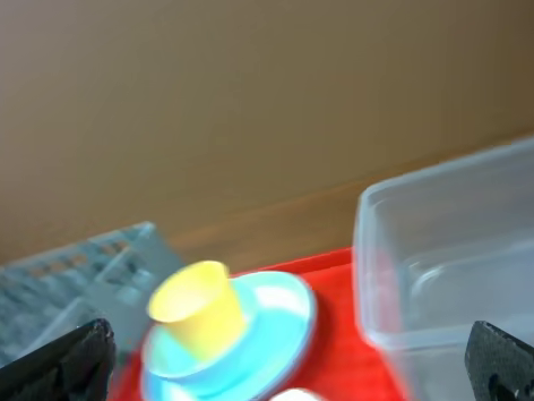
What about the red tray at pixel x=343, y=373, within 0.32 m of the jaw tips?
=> yes
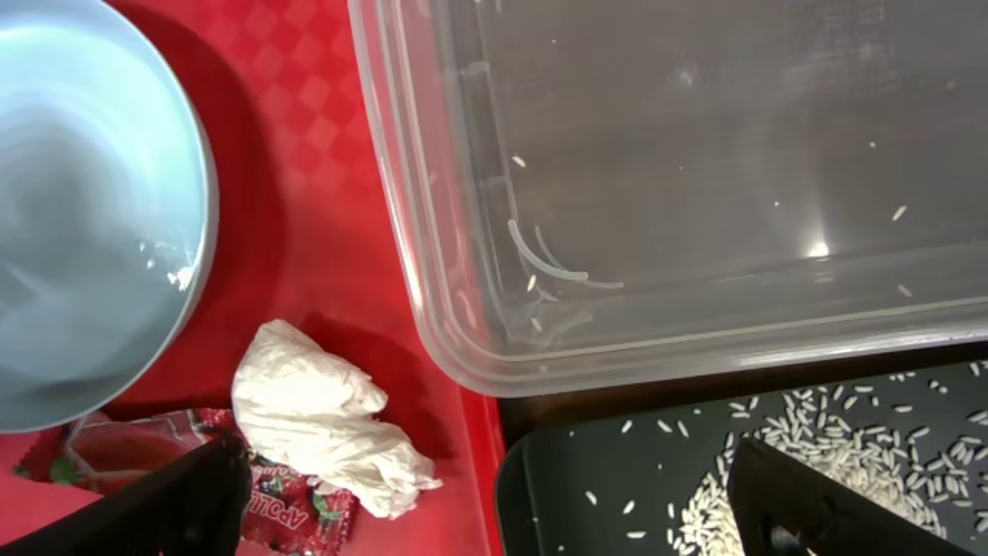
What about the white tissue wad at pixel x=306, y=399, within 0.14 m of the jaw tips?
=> yes
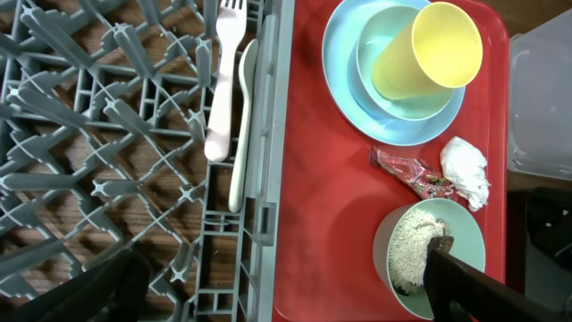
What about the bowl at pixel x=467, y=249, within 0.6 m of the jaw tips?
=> yes
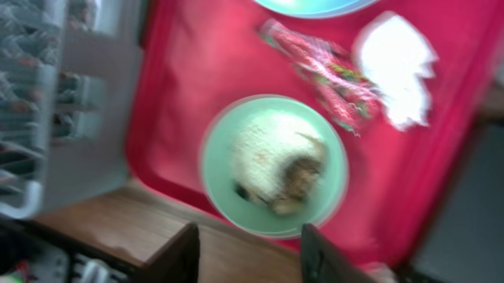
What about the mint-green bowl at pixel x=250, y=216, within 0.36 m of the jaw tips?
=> yes
